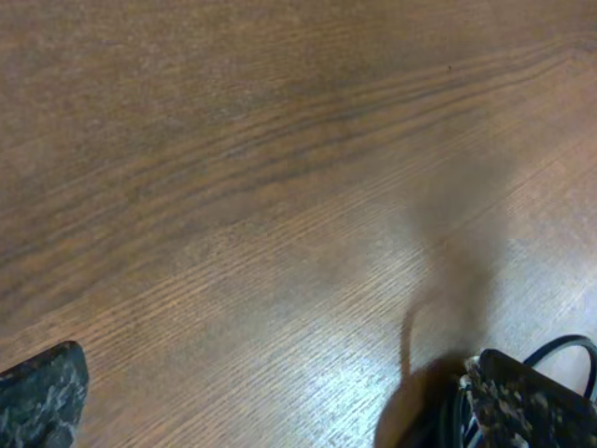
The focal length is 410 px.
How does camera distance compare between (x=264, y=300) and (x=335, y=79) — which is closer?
(x=264, y=300)

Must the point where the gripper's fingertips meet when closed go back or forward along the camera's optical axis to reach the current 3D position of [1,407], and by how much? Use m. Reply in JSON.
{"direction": "back", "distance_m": 0.030}

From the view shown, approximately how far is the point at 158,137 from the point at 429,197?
0.544ft

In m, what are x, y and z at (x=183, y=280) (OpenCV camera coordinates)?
(-0.048, 0.023, 0.166)

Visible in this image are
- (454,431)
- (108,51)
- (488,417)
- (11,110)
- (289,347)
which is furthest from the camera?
(454,431)

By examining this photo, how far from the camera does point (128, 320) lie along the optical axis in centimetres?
15.3

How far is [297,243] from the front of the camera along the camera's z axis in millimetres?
198

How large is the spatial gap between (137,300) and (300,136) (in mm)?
112

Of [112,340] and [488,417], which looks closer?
[488,417]

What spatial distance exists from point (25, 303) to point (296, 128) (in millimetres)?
140

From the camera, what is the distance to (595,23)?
43.7cm

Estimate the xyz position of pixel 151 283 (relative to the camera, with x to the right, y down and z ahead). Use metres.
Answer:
(-0.059, 0.024, 0.159)

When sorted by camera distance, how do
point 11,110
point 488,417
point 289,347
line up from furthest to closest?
point 289,347 > point 11,110 > point 488,417

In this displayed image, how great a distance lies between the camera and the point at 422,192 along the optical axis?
0.251 m

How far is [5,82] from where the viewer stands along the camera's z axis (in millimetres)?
143

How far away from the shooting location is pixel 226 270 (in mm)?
177

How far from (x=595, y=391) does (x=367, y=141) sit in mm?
274

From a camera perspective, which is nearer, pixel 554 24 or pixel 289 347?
pixel 289 347

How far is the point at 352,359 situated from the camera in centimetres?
20.5

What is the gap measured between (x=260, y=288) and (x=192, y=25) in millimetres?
126

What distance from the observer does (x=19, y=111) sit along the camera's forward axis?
14.4cm

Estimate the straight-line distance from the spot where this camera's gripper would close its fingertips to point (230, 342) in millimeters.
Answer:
84

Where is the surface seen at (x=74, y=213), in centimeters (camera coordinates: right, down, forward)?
(-8.4, -0.4, 14.8)

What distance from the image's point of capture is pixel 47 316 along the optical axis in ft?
0.456

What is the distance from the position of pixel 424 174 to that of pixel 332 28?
0.103m

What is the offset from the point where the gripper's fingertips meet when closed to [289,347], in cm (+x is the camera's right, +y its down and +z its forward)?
(-0.1, 2.3, 9.2)

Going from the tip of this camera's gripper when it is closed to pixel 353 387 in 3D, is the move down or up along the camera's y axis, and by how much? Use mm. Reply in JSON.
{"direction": "down", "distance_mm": 48}
